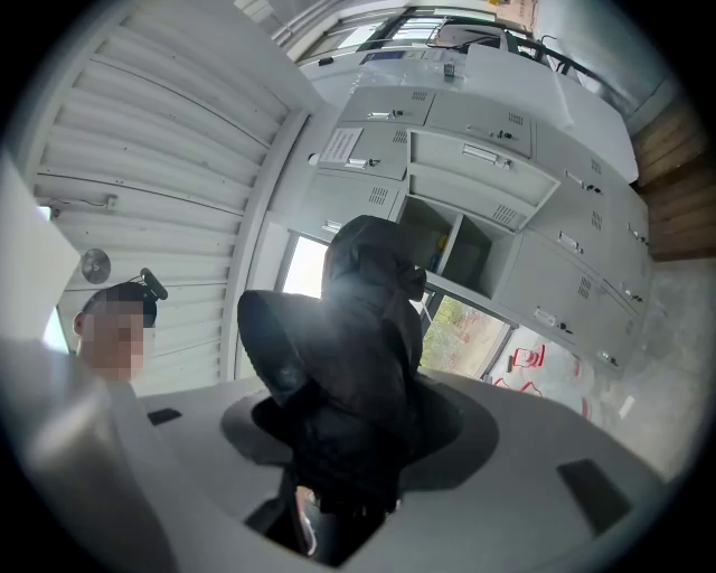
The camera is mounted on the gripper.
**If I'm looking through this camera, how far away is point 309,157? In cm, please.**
76.8 cm.

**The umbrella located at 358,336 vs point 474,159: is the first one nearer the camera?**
Yep.

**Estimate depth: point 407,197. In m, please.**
0.587 m.

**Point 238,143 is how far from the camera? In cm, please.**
105.0 cm.

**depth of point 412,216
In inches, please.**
33.3 in.

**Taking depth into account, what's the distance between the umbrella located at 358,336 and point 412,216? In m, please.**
0.907 m.

